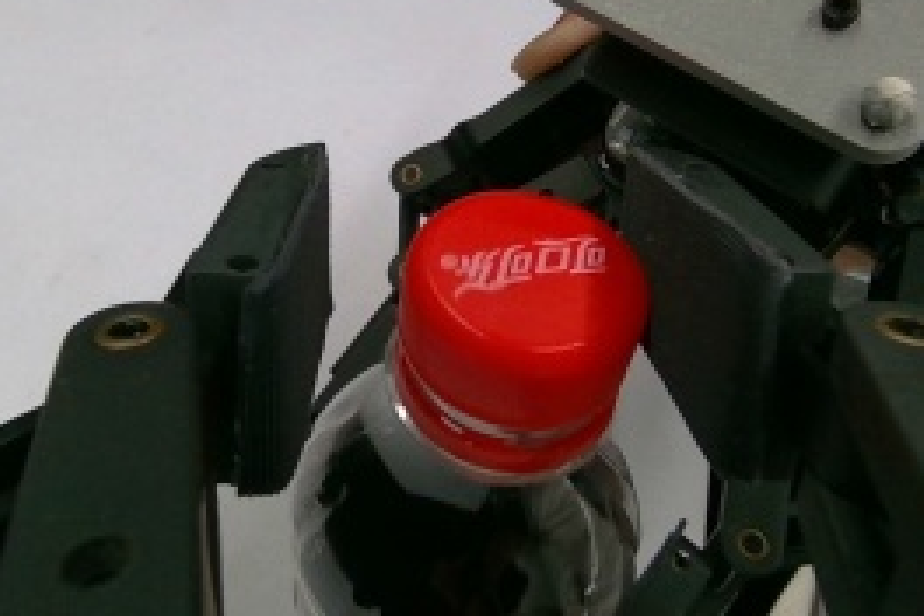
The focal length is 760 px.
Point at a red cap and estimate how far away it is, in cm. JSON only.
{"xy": [523, 320], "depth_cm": 8.3}
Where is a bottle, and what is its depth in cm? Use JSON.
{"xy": [467, 505], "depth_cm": 9.3}
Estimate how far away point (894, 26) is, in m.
0.107
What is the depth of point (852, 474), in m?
0.068
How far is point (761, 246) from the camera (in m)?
0.078
